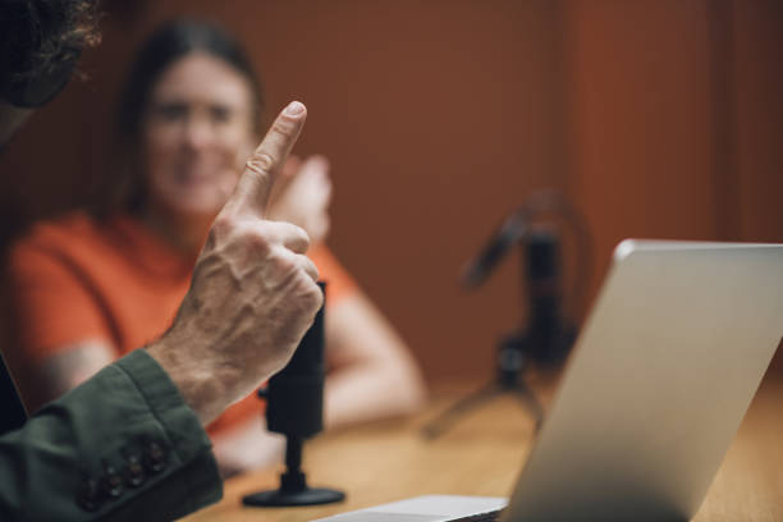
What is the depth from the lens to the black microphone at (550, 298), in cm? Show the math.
Opposite edges: (539, 228), (555, 368)
Physical span parallel to the image plane ≈ 17.6 cm
Apparent span = √((555 - 539)² + (368 - 228)²) = 141 px
Focal length ≈ 1730 px
Distance = focal length × physical span / apparent span = 1730 × 17.6 / 141 = 215.9 cm
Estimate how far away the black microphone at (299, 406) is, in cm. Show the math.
Opposite edges: (321, 306), (343, 500)
Physical span parallel to the image plane ≈ 17.3 cm
Apparent span = √((343 - 321)² + (500 - 306)²) = 195 px
Distance = focal length × physical span / apparent span = 1730 × 17.3 / 195 = 153.5 cm
